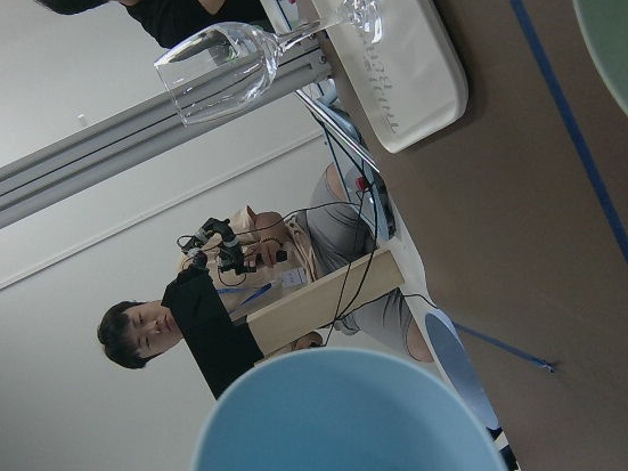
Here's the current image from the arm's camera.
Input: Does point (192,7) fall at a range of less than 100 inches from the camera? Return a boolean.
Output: True
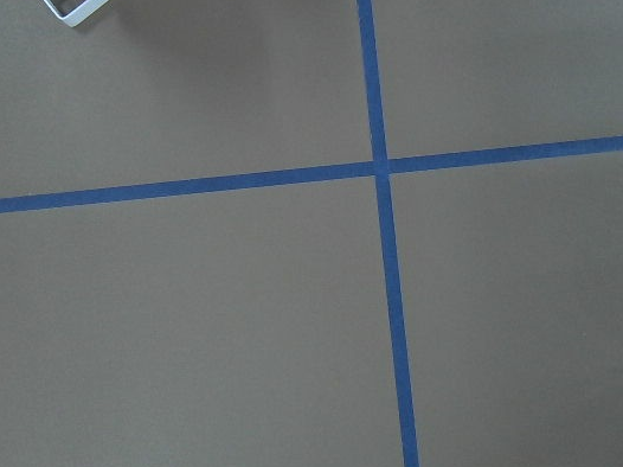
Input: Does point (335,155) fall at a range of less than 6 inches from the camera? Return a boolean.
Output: False
